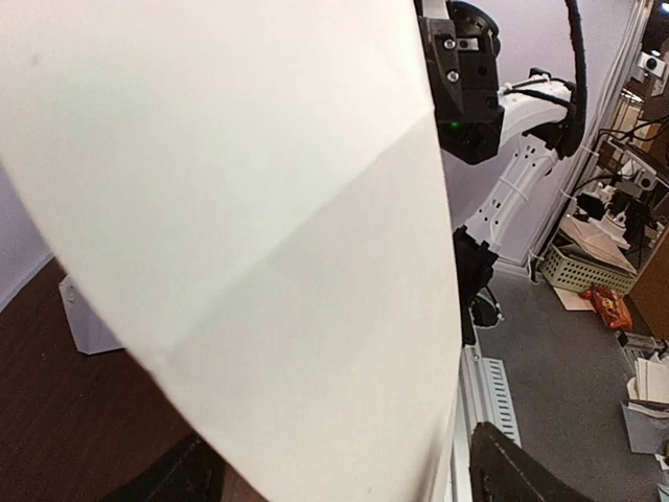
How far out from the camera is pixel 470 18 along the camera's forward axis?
24.4 centimetres

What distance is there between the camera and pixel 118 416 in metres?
0.34

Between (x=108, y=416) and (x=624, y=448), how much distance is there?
2.552ft

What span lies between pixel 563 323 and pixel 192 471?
77.3 cm

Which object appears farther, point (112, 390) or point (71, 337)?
point (71, 337)

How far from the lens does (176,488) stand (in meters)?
0.06

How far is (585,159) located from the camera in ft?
2.02

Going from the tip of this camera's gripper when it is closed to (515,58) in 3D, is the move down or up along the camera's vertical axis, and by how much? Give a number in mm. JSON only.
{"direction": "up", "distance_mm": 442}

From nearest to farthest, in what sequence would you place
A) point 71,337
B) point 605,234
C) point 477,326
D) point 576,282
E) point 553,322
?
point 71,337 → point 477,326 → point 553,322 → point 576,282 → point 605,234

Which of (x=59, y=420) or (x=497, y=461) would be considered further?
(x=59, y=420)

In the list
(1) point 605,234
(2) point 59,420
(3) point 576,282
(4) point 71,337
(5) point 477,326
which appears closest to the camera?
(2) point 59,420

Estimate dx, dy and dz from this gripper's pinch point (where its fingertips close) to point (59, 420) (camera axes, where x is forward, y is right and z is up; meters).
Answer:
(0.210, -0.350, -0.141)

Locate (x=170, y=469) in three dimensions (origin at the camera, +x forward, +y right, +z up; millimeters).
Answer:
(64, -39, -47)

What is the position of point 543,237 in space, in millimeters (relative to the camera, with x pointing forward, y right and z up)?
(746, 473, 57)

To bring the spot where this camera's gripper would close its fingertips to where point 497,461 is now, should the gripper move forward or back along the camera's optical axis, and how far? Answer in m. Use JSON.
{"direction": "back", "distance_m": 0.020}

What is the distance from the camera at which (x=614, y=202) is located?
3.188ft

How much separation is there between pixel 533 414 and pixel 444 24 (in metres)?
0.53

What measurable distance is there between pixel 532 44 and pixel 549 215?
0.39 metres

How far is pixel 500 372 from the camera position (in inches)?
20.25

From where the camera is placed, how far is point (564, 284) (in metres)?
0.74

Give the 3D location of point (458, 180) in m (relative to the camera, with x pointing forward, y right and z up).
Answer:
(0.713, 0.244, 0.174)

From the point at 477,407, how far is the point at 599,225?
984mm

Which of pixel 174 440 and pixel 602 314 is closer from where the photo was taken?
pixel 174 440

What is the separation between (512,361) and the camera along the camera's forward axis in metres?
0.54

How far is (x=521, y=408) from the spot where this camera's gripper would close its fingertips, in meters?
0.49

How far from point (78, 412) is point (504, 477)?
0.46 meters

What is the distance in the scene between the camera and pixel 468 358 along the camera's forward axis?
532 millimetres
